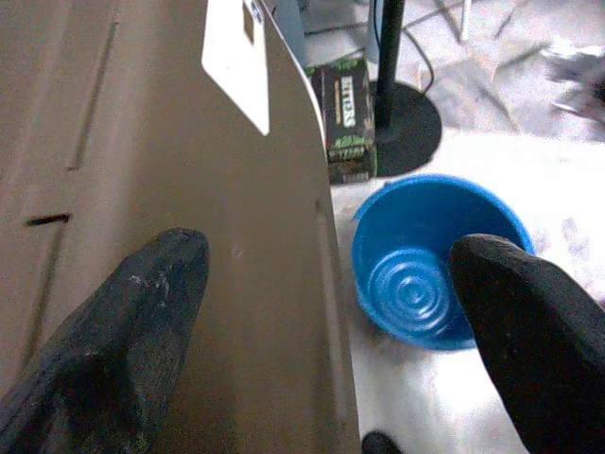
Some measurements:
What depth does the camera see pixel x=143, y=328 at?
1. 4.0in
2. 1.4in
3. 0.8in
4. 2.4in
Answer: 4
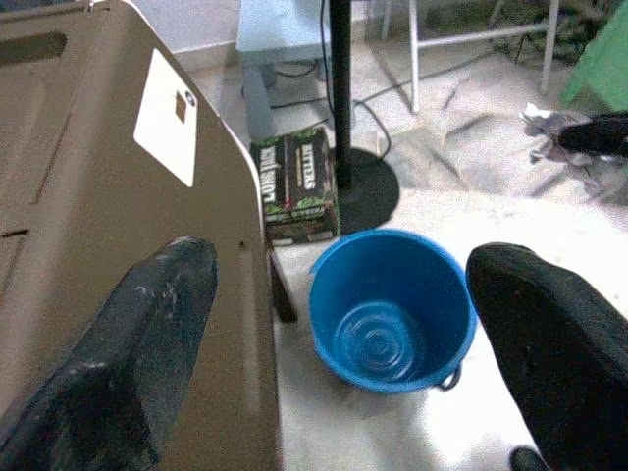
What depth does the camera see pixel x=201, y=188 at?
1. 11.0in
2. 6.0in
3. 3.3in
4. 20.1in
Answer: 1
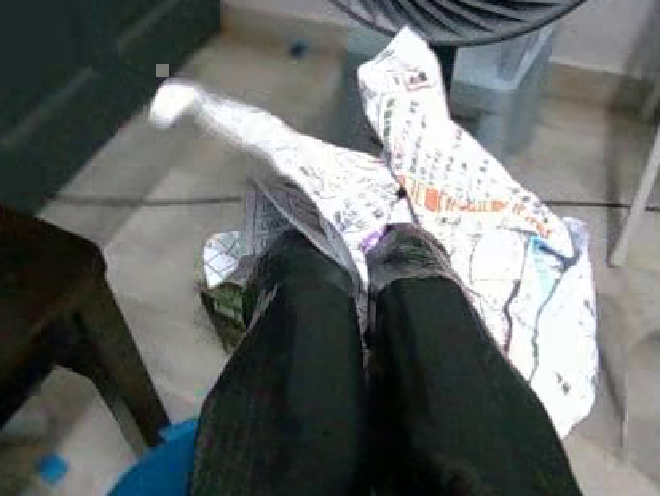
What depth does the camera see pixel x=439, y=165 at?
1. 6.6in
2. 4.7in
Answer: 2
